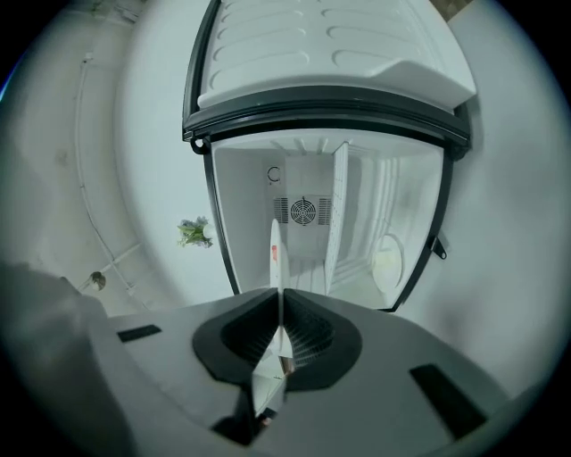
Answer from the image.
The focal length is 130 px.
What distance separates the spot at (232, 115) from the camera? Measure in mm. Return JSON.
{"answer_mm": 144}
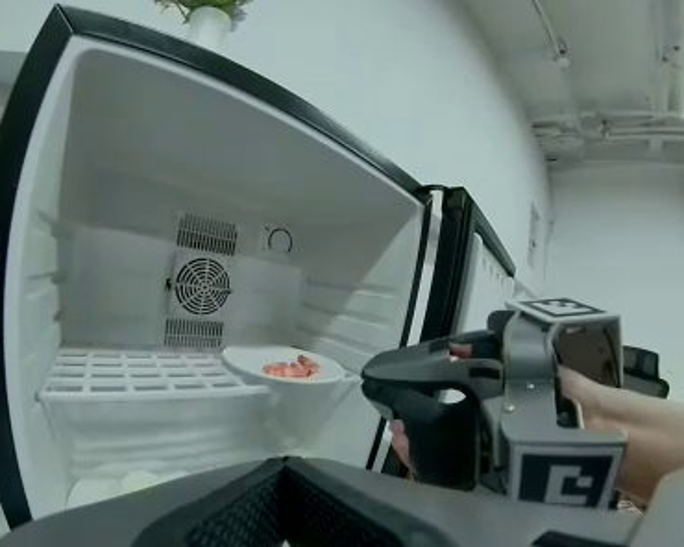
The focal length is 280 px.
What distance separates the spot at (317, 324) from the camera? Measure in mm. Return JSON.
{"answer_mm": 446}
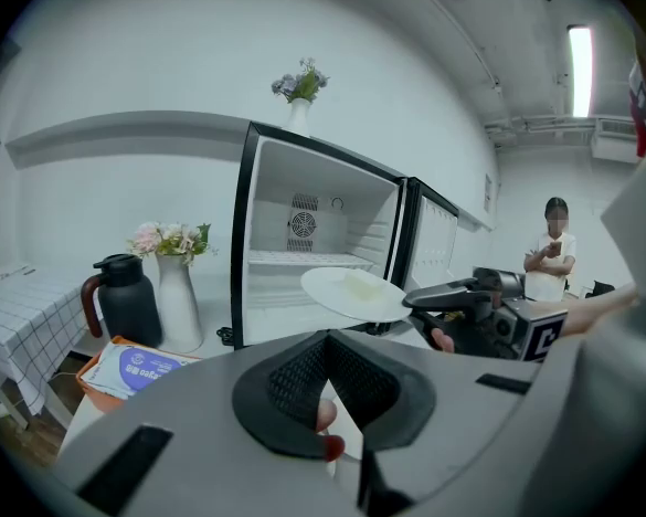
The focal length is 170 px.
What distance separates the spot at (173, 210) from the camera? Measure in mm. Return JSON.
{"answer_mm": 620}
